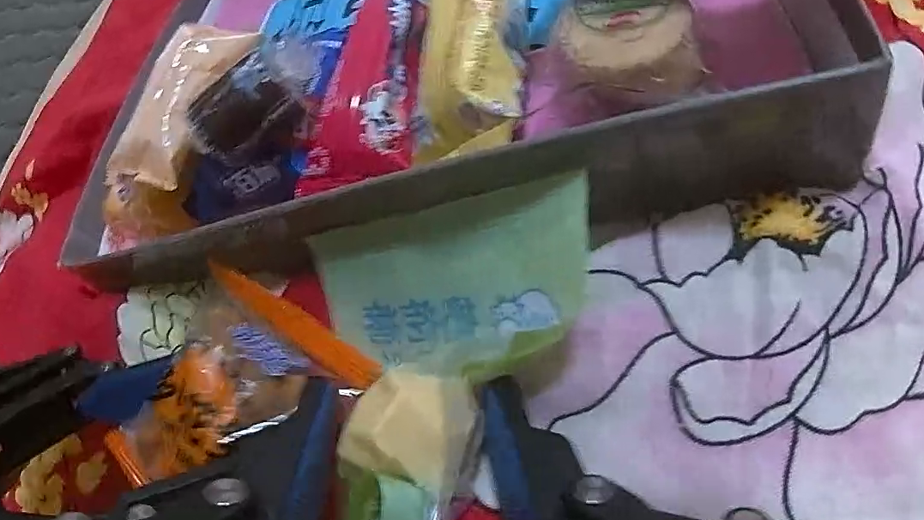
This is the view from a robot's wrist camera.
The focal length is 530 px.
the pale green packet seen at (477,283) physical width: 3.9 cm.
